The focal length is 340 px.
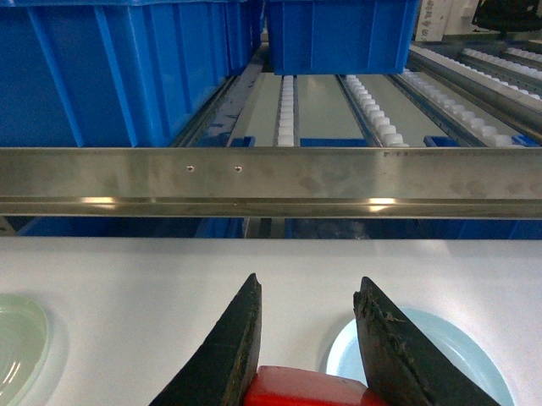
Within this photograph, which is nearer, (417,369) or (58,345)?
(417,369)

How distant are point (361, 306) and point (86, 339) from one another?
0.41 metres

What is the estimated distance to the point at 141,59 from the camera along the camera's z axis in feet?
1.15

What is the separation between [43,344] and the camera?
38.1 centimetres

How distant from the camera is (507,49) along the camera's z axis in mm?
1091

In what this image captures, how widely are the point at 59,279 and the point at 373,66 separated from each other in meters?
0.75

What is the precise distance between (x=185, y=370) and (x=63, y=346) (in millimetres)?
417

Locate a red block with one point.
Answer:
[305, 387]

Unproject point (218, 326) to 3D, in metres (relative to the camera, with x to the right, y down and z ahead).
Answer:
(-0.013, 0.027, 0.077)

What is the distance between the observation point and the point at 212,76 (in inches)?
24.93

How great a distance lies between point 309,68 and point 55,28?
22.59 inches

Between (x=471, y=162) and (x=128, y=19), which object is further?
(x=471, y=162)

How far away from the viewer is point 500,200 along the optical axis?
41.3 centimetres

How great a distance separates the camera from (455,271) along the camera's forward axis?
46.7cm

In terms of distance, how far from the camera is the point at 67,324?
1.348ft

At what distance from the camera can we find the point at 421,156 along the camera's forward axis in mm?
378

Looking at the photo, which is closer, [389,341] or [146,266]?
[389,341]

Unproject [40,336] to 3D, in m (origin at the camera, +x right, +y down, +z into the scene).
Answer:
(-0.275, 0.148, 0.390)
